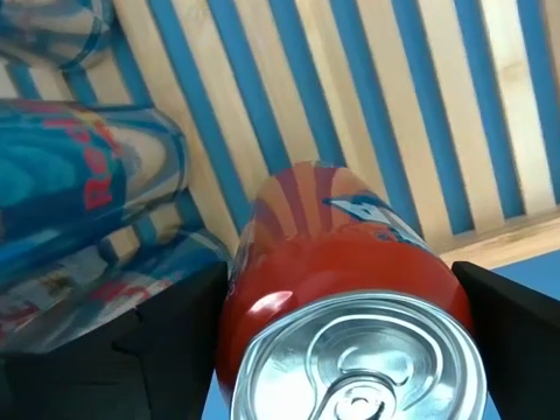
Between the spot at pixel 498,399 and the orange can at pixel 337,286, what's the distance? No need to be exact. 0.05 meters
How far from the camera would you say the orange can at pixel 337,286 is? No need to be exact. 0.07 meters
From where this photo was taken, how far away is the spot at pixel 168,112? No need to be exact. 0.20 meters
Tell me the distance from the camera to the spot at pixel 386,169. No need to be exact. 0.19 meters
I want to know how far the spot at pixel 201,16 is from the camera. No need to be exact. 0.19 meters
